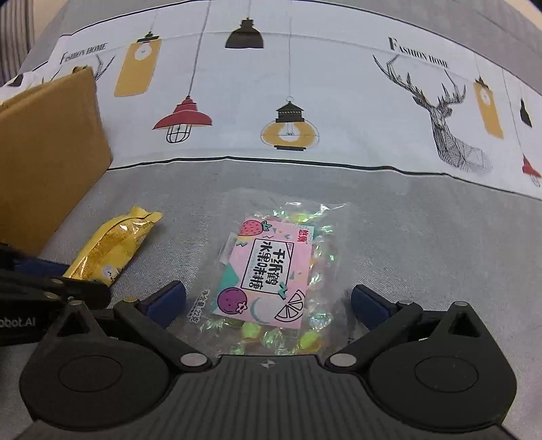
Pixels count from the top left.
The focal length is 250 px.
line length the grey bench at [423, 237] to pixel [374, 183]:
8 cm
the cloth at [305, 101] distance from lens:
29 cm
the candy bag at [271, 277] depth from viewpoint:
14 cm
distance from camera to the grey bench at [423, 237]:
18 cm
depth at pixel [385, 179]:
24 cm
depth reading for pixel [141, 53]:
29 cm
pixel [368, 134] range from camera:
28 cm
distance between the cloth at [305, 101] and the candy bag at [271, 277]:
24 cm
